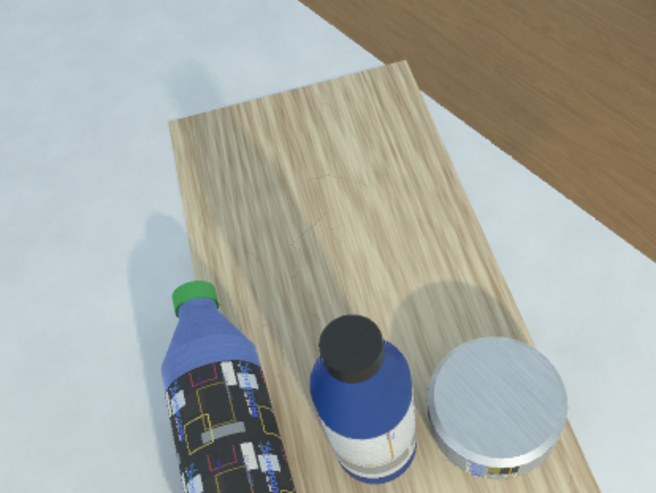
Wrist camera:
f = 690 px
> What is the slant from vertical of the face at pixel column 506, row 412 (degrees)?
90°.
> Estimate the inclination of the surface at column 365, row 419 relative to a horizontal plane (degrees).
65°.
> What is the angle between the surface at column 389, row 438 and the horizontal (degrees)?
90°.
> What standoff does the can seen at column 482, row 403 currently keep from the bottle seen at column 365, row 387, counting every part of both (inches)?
0.4 inches.
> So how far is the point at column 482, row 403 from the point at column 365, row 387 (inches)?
4.5 inches.
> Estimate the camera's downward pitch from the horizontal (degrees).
55°.
